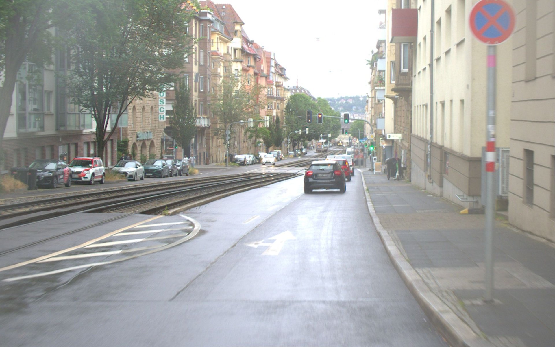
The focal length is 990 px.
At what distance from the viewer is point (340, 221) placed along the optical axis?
21.5 m

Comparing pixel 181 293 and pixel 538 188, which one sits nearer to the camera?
pixel 181 293

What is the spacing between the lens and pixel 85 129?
230ft

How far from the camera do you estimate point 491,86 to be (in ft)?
76.7

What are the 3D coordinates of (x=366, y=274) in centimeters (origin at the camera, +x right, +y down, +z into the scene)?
(110, 125, 1191)

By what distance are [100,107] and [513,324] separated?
65986 millimetres

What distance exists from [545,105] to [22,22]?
32241mm

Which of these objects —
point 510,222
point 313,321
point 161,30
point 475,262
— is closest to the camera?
point 313,321

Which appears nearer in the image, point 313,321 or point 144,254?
point 313,321

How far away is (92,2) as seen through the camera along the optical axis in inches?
1630

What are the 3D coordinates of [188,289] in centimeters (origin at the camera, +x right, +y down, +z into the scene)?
(-95, 128, 1074)

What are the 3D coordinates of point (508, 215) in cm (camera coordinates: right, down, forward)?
(478, 94, 2037)

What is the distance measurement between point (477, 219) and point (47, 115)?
4362 cm

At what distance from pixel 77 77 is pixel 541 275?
165 ft

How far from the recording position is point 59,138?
64.6 m

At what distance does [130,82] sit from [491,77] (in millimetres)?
41079

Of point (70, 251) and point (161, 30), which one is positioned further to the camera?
point (161, 30)

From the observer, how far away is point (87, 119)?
226 ft

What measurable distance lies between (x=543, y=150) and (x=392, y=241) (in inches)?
115

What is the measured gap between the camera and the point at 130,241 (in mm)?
16778

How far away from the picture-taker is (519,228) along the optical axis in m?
17.3

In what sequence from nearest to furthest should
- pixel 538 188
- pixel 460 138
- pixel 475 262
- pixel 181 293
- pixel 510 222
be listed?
pixel 181 293
pixel 475 262
pixel 538 188
pixel 510 222
pixel 460 138

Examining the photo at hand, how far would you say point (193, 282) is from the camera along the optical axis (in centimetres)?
1136
